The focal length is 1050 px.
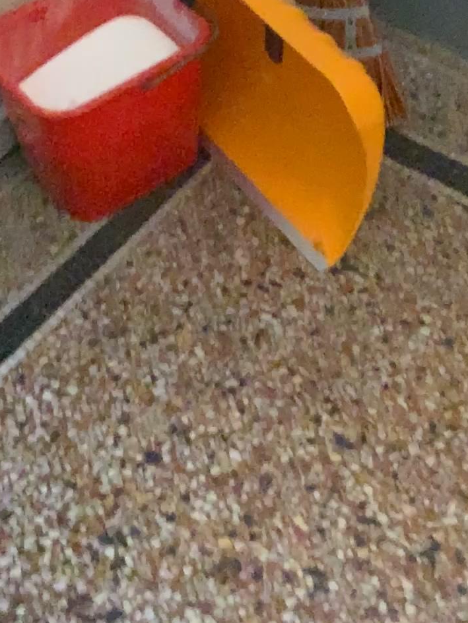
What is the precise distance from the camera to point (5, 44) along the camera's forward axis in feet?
4.92

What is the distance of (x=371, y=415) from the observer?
1.42m

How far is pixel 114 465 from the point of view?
55.2 inches

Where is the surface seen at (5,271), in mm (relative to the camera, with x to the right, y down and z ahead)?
(-342, -60, 1591)

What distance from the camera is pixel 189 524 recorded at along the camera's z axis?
1347mm

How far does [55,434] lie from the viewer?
1432 mm

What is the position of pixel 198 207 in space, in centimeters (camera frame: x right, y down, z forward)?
(-6, -16, 165)

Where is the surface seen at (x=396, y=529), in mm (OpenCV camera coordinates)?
(205, 273, 1329)

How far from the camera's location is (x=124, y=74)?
5.16 ft

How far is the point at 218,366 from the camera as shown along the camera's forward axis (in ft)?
4.85

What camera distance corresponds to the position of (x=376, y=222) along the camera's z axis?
5.32 ft

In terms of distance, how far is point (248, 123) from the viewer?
1.67 m
